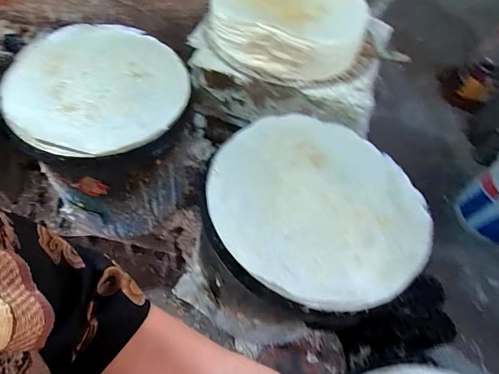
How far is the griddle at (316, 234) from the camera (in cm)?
63.3
